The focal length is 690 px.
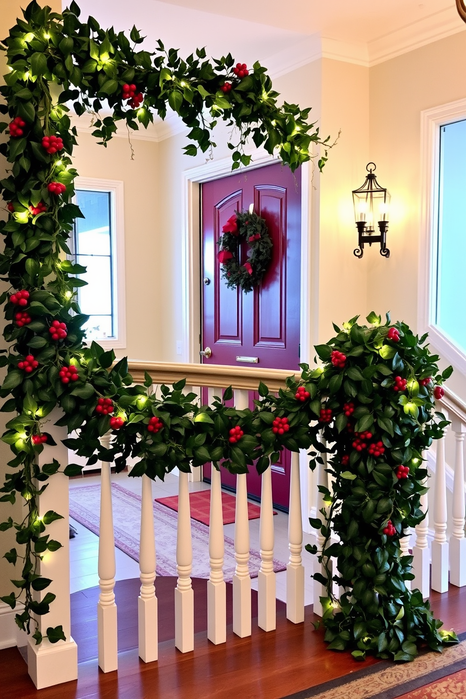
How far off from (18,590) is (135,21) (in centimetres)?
304

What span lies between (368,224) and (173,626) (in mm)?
2523

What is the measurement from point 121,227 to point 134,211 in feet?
0.62

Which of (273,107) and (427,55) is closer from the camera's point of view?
(273,107)

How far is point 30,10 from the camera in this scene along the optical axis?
183 cm

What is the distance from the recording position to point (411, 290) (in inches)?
153

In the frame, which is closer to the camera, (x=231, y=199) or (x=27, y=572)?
(x=27, y=572)

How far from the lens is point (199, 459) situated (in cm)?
201

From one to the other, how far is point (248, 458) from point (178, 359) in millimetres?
3427

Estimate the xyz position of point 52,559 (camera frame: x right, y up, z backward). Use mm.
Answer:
(-518, -602, -1969)

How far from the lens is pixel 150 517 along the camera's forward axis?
2113mm

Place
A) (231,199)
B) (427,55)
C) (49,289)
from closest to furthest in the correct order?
1. (49,289)
2. (427,55)
3. (231,199)

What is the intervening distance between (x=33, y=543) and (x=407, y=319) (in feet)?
8.53

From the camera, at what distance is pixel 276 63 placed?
4.27m

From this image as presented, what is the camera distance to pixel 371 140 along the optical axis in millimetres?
4137

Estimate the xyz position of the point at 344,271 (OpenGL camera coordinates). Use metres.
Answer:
(0.67, 0.47, -4.11)

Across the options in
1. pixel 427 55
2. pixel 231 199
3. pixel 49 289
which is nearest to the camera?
pixel 49 289

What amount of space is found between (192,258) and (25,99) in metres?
3.46

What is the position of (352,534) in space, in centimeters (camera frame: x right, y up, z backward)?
(38, -58, -216)

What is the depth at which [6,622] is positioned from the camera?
218cm

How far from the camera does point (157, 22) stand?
3.79 metres

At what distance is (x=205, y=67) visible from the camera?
2.04 meters

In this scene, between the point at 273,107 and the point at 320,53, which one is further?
the point at 320,53
